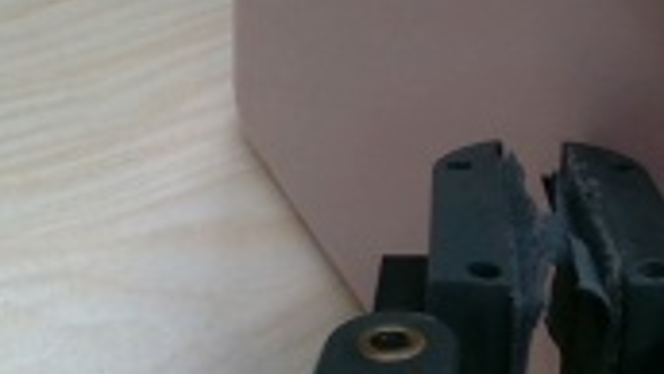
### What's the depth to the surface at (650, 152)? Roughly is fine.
Looks like 9 centimetres.

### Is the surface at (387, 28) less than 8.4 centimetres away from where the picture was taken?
No.

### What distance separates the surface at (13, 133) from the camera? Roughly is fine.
Close to 22 centimetres.

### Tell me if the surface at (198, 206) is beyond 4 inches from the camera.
Yes.

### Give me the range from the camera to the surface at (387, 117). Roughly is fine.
Maybe 16 centimetres.

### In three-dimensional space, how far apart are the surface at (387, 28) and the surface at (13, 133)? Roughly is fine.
About 12 centimetres, straight-line.

